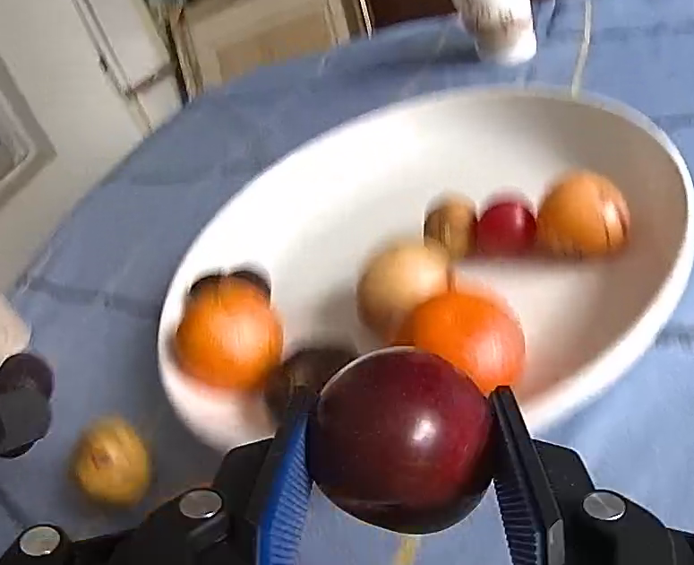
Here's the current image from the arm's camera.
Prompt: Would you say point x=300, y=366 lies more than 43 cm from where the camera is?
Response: no

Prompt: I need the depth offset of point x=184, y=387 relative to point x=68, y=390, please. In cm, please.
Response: -10.6 cm

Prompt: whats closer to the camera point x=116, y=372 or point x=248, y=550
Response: point x=248, y=550

